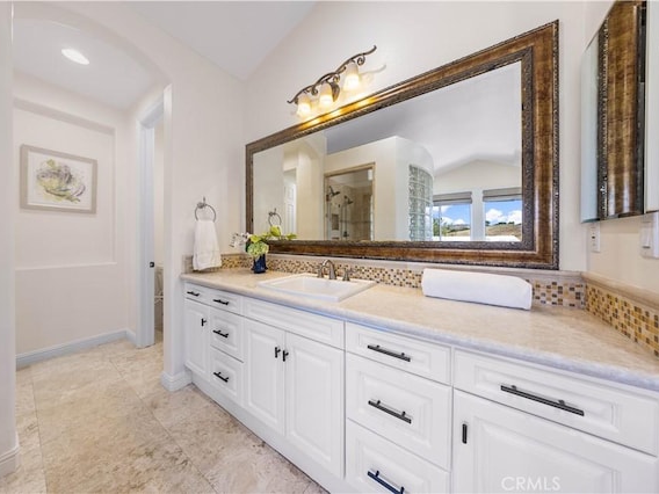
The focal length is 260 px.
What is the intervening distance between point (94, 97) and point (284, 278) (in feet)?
9.42

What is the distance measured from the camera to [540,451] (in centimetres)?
72

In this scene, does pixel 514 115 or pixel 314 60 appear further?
pixel 314 60

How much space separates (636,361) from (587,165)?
29.6 inches

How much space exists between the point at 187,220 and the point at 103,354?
1.76 metres

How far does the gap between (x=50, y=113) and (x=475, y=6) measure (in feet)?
11.6

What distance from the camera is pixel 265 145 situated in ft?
7.37

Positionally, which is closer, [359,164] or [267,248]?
[359,164]

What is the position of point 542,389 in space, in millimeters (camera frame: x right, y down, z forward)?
(574, 385, 723)

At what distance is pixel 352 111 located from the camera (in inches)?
68.2

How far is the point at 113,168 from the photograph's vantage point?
111 inches

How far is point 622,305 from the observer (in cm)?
84

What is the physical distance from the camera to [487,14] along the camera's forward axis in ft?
4.19

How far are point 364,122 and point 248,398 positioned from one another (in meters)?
1.83

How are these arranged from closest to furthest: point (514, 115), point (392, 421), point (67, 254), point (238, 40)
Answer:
point (392, 421), point (514, 115), point (238, 40), point (67, 254)

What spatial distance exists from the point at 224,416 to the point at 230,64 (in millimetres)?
2802

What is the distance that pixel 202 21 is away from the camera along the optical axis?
1.89 metres

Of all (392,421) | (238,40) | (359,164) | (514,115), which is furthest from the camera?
(238,40)

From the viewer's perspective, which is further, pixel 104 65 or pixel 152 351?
pixel 152 351

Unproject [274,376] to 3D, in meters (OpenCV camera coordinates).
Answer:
(-0.29, 0.67, 1.33)

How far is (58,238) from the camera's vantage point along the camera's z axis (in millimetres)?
2466

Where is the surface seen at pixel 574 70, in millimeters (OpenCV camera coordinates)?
(1008, -731, 1105)

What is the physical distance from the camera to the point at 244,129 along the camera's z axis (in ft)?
8.01
